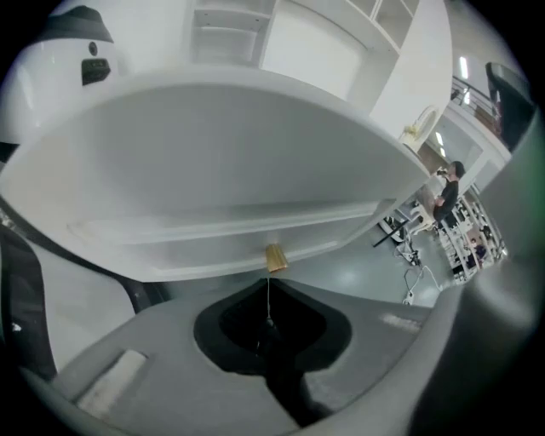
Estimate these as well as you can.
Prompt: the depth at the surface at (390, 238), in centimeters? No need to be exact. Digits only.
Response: 110

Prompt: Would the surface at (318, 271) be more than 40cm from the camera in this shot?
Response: Yes

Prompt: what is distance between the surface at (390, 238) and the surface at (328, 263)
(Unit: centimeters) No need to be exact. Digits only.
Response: 96

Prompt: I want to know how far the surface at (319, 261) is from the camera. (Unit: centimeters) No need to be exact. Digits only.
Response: 82

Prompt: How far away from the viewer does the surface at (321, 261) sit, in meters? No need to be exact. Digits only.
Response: 0.82

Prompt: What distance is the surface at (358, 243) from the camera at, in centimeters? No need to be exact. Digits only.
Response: 98

